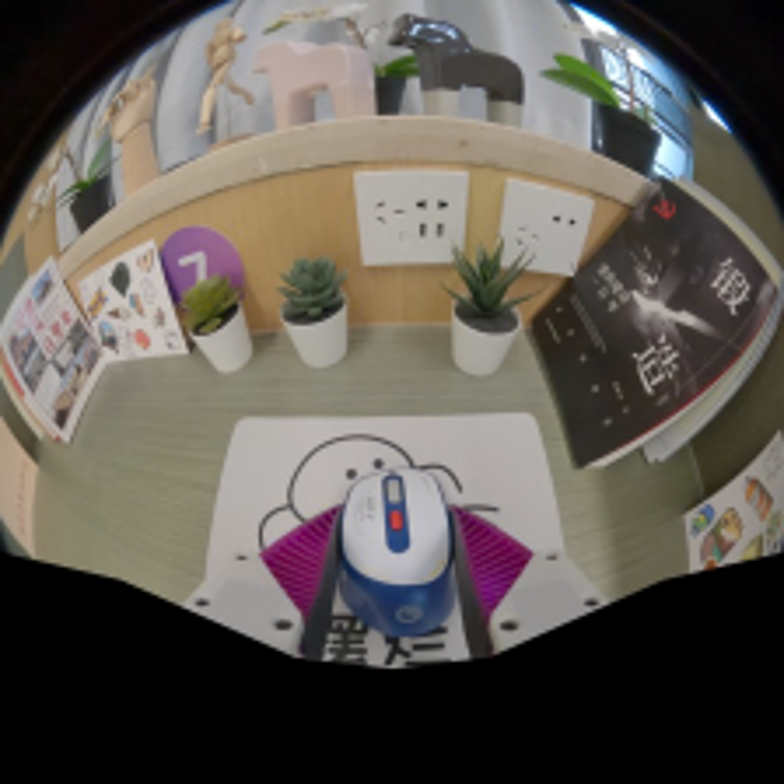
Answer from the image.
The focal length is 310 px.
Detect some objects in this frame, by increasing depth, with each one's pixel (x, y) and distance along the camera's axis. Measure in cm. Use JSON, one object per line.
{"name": "white power socket", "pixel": [544, 222], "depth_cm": 21.2}
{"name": "white mouse pad", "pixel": [281, 470], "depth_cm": 21.9}
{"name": "white power socket", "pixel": [404, 218], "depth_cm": 22.1}
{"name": "potted succulent plant", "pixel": [313, 309], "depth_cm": 23.5}
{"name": "purple round card", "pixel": [194, 253], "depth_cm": 23.6}
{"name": "potted succulent plant", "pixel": [211, 313], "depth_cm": 24.2}
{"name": "potted succulent plant", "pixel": [484, 323], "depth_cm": 24.3}

